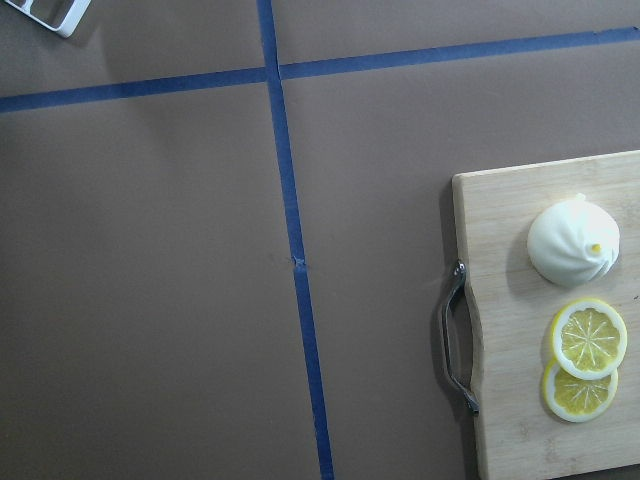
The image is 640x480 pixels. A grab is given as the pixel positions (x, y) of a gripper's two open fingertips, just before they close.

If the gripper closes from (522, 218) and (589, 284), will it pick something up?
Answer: Yes

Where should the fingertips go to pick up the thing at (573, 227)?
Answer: [[555, 299], [575, 184]]

